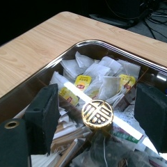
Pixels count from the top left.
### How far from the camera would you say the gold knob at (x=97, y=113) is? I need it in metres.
0.156 metres

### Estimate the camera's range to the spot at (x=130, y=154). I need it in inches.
5.9 inches

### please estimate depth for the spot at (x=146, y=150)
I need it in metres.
0.156 metres

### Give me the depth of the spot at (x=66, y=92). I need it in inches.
8.9 inches

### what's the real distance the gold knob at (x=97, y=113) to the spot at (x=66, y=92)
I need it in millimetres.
82 millimetres

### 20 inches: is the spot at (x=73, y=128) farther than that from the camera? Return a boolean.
false

